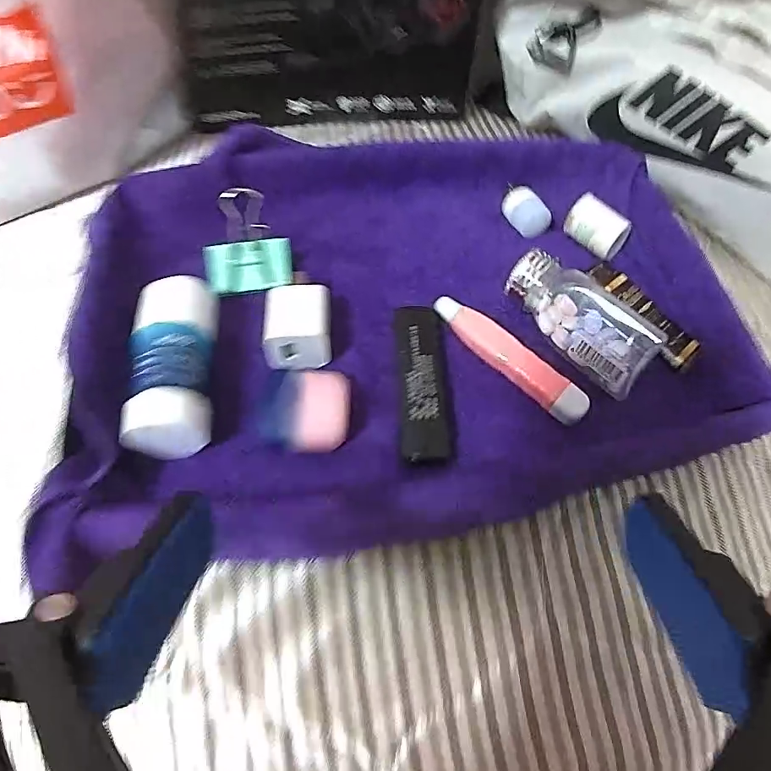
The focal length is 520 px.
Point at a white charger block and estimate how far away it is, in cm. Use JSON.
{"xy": [298, 339], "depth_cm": 22.3}
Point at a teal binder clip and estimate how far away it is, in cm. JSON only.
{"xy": [250, 263], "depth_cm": 25.6}
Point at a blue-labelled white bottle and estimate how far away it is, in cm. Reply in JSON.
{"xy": [166, 415], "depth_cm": 18.5}
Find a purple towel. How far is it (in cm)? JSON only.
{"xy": [391, 224], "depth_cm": 29.7}
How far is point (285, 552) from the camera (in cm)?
18.5
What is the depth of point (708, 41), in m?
0.261
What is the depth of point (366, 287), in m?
0.270
